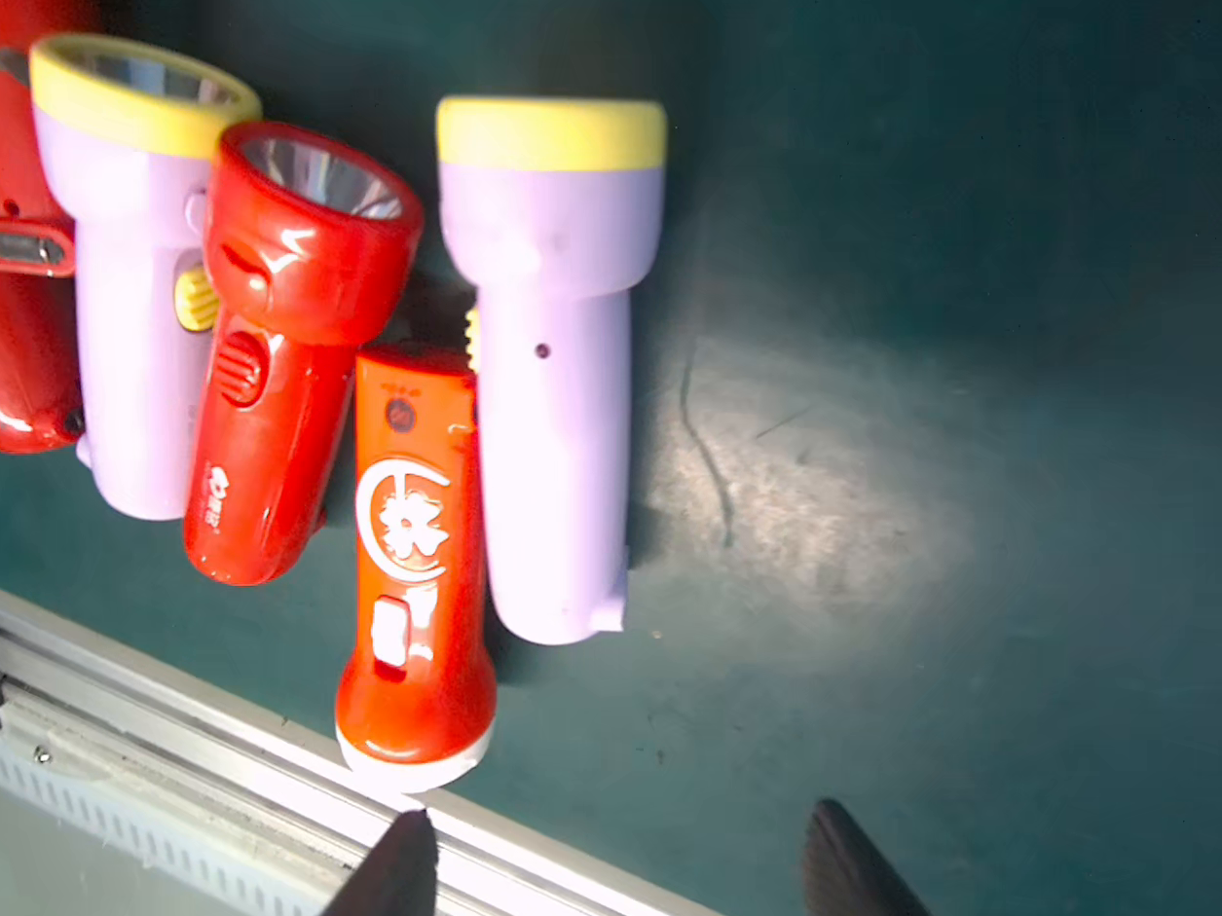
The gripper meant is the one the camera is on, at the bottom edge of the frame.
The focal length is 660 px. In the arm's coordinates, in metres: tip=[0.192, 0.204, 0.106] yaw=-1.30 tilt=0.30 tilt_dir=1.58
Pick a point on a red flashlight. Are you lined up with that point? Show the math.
Red flashlight: at (312, 236)
Spot straight below the gripper: (721, 546)
Error right in the picture ≈ -0.088 m
Error up in the picture ≈ 0.077 m
Picture right, in the arm's axes = (cos(yaw), sin(yaw)) = (cos(-1.30), sin(-1.30)) = (0.267, -0.964)
Picture up, in the arm's axes = (-sin(yaw), cos(yaw)) = (0.964, 0.267)
Move = error right × picture right + error up × picture up = -0.088 × (0.267, -0.964) + 0.077 × (0.964, 0.267) = (0.051, 0.105) m
New position = tip + move = (0.192, 0.204) + (0.051, 0.105) = (0.243, 0.309) m
Length of the move = √(0.051² + 0.105²) = 0.117 m
Lined up (within 0.02 m)? 0.117 ≥ 0.02, so no
